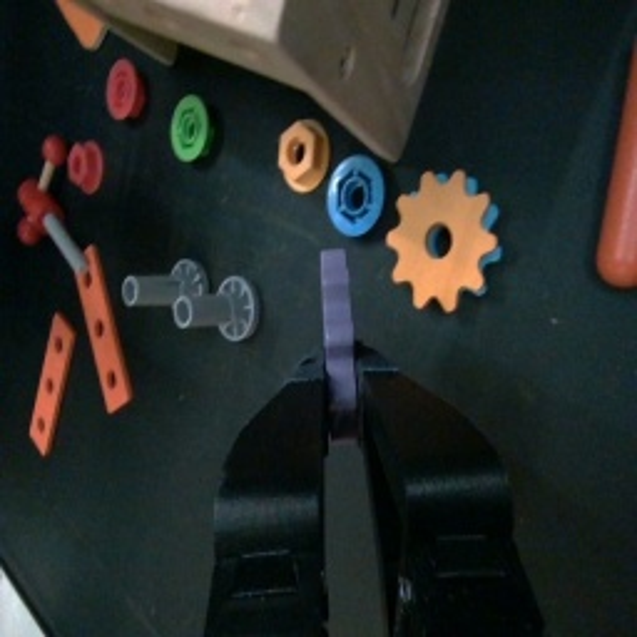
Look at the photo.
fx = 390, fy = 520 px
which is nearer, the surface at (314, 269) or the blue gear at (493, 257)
The blue gear at (493, 257).
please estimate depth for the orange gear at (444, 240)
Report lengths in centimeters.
The camera is 20.0 cm from the orange gear at (444, 240).
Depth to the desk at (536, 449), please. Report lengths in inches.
Roughly 7.4 in from the viewpoint.
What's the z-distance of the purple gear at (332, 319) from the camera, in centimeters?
11.9 cm, roughly.
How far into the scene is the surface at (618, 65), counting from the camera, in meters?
Around 0.169 m.
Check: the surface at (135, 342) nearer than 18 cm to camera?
no
